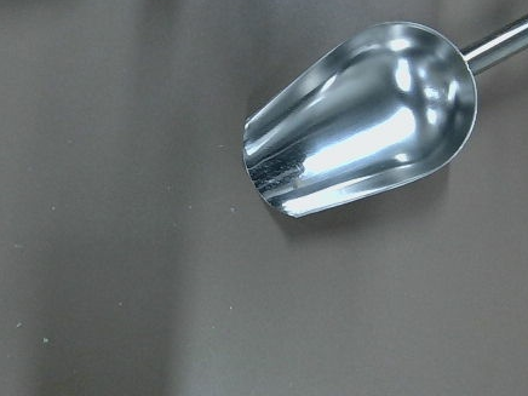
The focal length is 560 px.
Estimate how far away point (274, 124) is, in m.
0.36
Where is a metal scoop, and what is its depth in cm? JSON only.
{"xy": [380, 113], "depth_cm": 35.0}
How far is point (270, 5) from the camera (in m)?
0.38
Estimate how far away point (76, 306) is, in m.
0.35
